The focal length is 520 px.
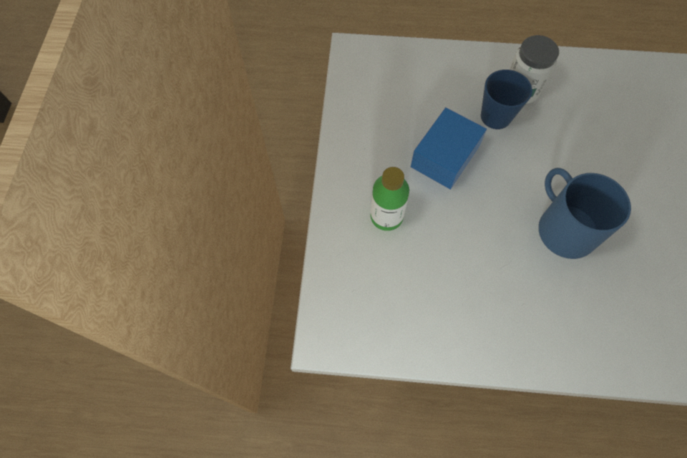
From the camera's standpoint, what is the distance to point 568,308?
0.754m

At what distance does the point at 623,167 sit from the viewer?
848 mm

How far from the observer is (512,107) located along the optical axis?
2.645ft

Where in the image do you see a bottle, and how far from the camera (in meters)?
[389,200], 0.719 meters

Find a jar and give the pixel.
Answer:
(536, 61)

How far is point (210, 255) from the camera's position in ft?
3.108

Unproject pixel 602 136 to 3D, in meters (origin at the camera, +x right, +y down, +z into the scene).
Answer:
(0.436, -0.156, 0.872)

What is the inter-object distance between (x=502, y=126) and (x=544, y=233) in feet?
0.661

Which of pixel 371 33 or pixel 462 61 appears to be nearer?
pixel 462 61

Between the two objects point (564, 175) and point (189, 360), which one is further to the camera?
point (189, 360)

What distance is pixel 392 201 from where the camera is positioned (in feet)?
2.364

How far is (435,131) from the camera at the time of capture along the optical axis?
0.817 meters

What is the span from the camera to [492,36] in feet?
6.981

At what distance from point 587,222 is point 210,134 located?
63.4 cm

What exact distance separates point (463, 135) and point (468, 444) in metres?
1.053

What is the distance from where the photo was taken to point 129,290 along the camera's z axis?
0.629 metres

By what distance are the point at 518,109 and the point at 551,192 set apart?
0.464 ft

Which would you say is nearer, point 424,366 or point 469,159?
point 424,366

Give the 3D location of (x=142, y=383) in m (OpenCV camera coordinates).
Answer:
(-0.612, 0.473, 1.582)
